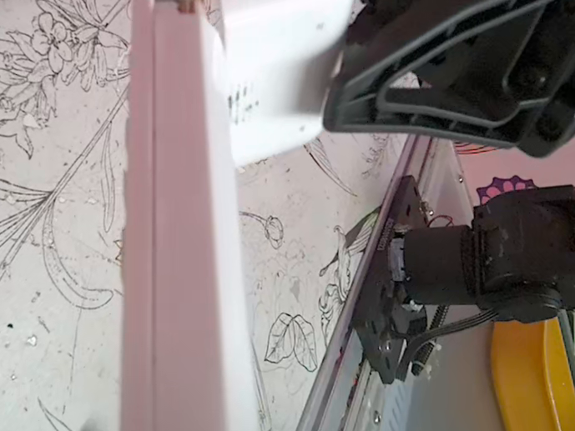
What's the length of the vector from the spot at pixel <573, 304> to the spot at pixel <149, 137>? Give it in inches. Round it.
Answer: 17 inches
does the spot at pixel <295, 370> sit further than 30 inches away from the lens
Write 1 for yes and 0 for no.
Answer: 0
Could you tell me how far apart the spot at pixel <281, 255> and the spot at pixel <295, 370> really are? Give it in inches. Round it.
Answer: 3 inches
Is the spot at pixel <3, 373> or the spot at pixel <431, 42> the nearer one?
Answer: the spot at pixel <431, 42>
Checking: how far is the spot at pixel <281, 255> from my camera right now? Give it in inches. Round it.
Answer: 15 inches
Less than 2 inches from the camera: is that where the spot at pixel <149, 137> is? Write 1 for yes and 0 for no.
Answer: 0
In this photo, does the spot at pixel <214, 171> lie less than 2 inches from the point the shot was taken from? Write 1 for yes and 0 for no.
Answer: 0
